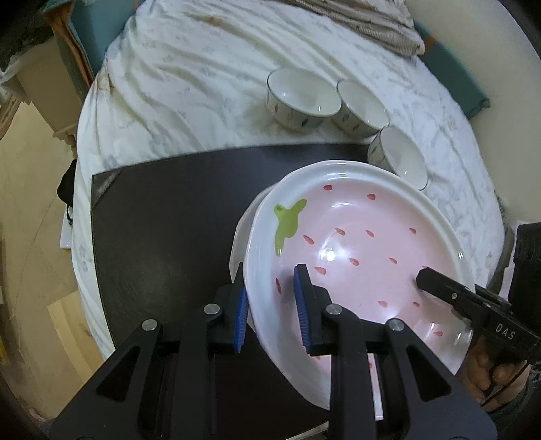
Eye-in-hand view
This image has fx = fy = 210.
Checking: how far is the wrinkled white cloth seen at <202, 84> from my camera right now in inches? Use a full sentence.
Seen from the camera, the wrinkled white cloth seen at <202, 84> lies at a depth of 10.5 in.
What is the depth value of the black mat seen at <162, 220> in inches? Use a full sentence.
The black mat seen at <162, 220> appears at a camera distance of 7.9 in.
